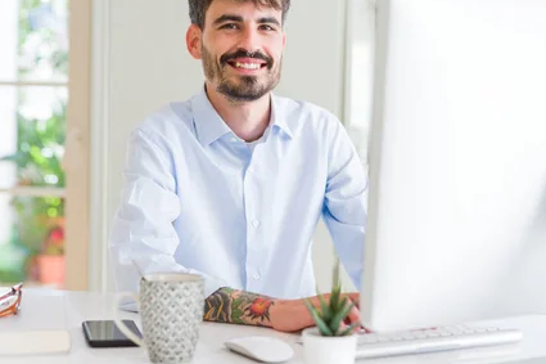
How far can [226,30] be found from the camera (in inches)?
84.0

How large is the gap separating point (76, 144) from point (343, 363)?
218 cm

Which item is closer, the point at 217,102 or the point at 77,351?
the point at 77,351

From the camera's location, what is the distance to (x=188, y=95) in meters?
3.08

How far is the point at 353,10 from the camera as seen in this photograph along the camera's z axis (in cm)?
300

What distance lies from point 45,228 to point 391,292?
2.50m

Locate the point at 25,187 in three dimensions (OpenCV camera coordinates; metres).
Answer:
(-0.85, 0.02, 3.41)

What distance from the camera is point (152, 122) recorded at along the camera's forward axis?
2.05 meters

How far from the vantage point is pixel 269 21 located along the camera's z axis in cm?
214

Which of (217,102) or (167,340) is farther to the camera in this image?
(217,102)

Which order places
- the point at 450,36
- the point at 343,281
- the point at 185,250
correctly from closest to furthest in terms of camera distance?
the point at 450,36 → the point at 185,250 → the point at 343,281

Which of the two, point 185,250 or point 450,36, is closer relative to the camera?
point 450,36

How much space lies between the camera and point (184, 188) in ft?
6.69

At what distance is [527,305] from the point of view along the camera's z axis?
120 cm

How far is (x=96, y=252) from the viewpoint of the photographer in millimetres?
3194

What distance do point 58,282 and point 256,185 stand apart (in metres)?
1.59

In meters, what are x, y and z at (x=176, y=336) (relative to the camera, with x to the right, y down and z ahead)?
(-0.12, 0.20, 1.27)

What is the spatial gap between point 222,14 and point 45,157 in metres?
1.48

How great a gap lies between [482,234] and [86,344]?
582 millimetres

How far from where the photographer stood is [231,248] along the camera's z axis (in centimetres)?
208

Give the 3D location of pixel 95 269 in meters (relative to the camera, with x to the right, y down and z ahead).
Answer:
(-0.57, 0.28, 3.20)

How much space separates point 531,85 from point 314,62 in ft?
6.27

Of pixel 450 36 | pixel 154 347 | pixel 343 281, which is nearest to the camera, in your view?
pixel 450 36
